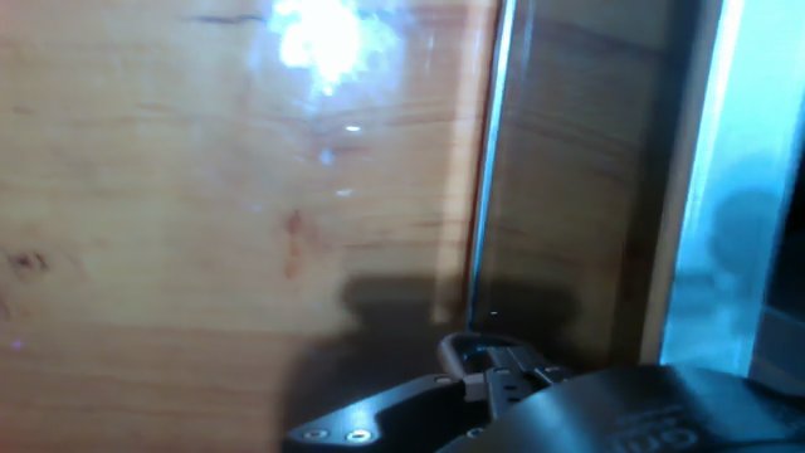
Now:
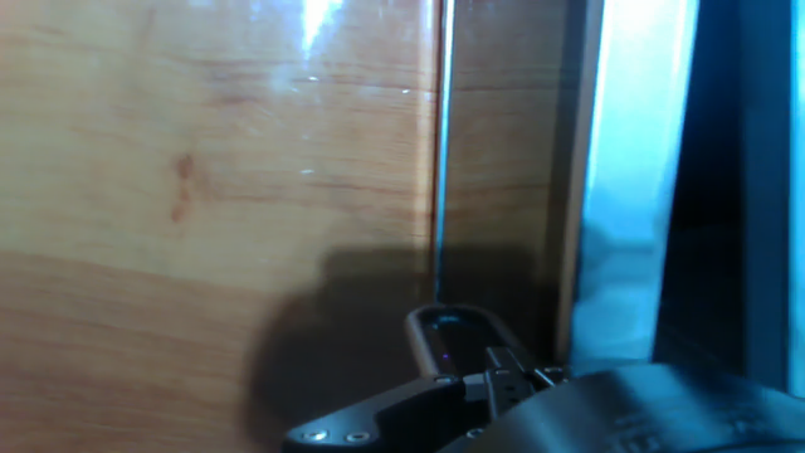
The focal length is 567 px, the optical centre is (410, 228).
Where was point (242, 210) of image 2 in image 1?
[351, 259]
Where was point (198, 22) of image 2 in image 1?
[294, 79]
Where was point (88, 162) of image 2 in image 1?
[201, 230]
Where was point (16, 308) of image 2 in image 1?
[142, 384]
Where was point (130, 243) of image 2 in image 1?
[247, 305]
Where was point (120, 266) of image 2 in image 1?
[239, 329]
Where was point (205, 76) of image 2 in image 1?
[306, 131]
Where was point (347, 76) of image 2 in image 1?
[443, 113]
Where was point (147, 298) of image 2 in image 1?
[268, 359]
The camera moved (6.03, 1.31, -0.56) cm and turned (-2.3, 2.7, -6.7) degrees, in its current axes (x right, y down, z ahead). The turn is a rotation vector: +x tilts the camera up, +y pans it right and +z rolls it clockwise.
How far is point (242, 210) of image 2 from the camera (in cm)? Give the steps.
Match in image 1: (351, 259)
Lens distortion: small
Without the rotation = (351, 259) rotated by (2.3, -2.7, 6.7) degrees = (322, 228)
Disparity in x = 322 − 242 = 80 px
Pixels from centre = 322 − 410 = -88 px
Depth = (focal length × move right − pixels from centre × move ahead) ÷ disparity = (567 × 6.03 − (-88) × (-0.56)) ÷ 80 = (3419.01 − 49.28) ÷ 80 = 3369.73 ÷ 80 = 42.1 cm
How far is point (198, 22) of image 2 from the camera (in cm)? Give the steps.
Match in image 1: (294, 79)
Lens distortion: small
Without the rotation = (294, 79) rotated by (2.3, -2.7, 6.7) degrees = (284, 38)
Disparity in x = 284 − 198 = 86 px
Pixels from centre = 284 − 410 = -126 px
Depth = (focal length × move right − pixels from centre × move ahead) ÷ disparity = (567 × 6.03 − (-126) × (-0.56)) ÷ 86 = (3419.01 − 70.56) ÷ 86 = 3348.45 ÷ 86 = 38.9 cm
